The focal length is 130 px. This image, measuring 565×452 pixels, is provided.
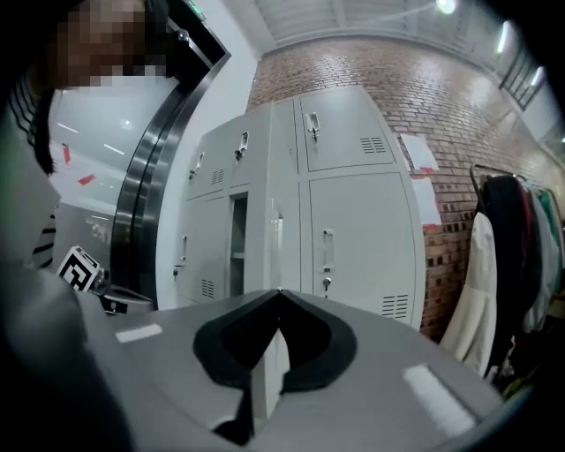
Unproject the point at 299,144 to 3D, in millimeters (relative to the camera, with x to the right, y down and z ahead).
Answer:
(56, -283, 426)

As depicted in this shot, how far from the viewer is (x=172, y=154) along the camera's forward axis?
52.1 cm

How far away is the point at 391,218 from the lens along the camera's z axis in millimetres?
295

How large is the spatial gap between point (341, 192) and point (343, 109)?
1.224ft

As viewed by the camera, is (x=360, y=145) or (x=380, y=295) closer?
(x=380, y=295)

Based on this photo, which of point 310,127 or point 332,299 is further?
point 310,127

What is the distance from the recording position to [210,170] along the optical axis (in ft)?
1.798

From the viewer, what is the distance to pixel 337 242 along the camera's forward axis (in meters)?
0.329

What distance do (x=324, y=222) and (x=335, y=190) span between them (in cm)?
10.0

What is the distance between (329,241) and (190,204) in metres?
0.617

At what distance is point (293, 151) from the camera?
16.81 inches

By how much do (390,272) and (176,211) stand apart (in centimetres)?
87.9

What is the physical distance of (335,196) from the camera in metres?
0.355

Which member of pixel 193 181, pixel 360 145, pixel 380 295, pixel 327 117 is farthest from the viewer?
pixel 193 181

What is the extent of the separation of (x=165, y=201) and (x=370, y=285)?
2.799 feet

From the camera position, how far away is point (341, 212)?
0.341 metres

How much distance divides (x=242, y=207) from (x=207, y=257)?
0.765 feet

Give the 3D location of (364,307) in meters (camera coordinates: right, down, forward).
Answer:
(0.202, 0.208, 0.274)

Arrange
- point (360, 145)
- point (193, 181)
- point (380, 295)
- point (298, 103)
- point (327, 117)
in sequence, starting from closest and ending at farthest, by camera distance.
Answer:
point (380, 295)
point (360, 145)
point (327, 117)
point (298, 103)
point (193, 181)

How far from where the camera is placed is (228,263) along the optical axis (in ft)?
1.384

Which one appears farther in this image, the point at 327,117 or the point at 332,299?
the point at 327,117

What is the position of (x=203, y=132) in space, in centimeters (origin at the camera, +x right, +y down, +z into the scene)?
(-53.1, -61.1, 70.2)

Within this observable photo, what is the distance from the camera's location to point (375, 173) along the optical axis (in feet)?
1.079
